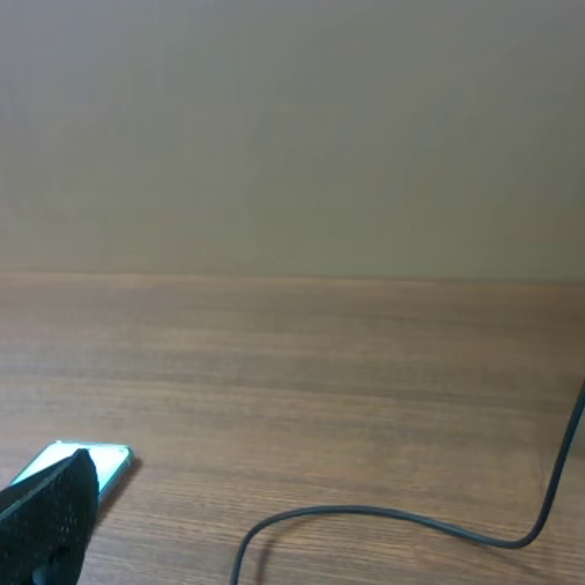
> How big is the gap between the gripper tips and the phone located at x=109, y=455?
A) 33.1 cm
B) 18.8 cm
A
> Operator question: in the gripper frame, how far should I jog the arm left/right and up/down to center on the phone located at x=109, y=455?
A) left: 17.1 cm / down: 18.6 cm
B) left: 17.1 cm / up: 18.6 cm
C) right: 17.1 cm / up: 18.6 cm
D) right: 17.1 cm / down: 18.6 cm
A
